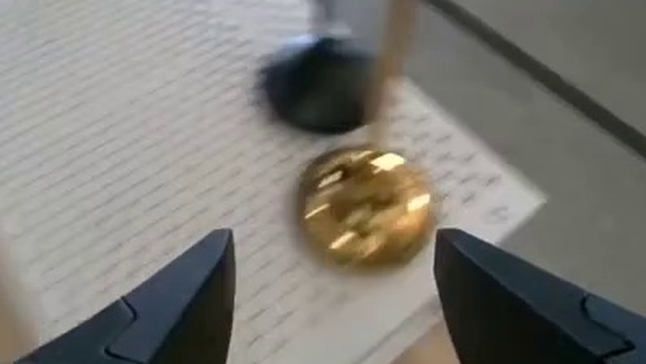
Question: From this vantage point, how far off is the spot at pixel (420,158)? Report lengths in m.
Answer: 0.265 m.

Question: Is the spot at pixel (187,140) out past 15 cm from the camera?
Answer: Yes.

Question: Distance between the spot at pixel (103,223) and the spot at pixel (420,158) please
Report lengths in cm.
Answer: 15.4 cm.

